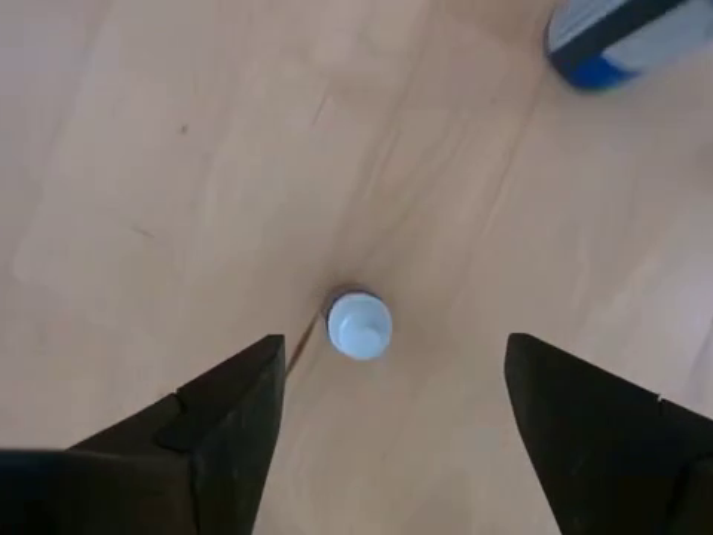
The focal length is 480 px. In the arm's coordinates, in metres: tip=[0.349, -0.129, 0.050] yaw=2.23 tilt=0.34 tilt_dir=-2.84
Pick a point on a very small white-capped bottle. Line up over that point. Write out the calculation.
Very small white-capped bottle: at (357, 323)
Where the gripper would land: (365, 341)
Error right in the image ≈ -0.002 m
Error up in the image ≈ 0.004 m
Image right, in the arm's axes = (cos(yaw), sin(yaw)) = (cos(2.23), sin(2.23)) = (-0.612, 0.790)
Image up, in the arm's axes = (-sin(yaw), cos(yaw)) = (-0.790, -0.612)
Move = error right × image right + error up × image up = -0.002 × (-0.612, 0.790) + 0.004 × (-0.790, -0.612) = (-0.002, -0.004) m
New position = tip + move = (0.349, -0.129) + (-0.002, -0.004) = (0.347, -0.133) m
Length of the move = √((-0.002)² + (-0.004)²) = 0.004 m
Lined up to begin with (within 0.02 m)? 0.004 < 0.02, so yes
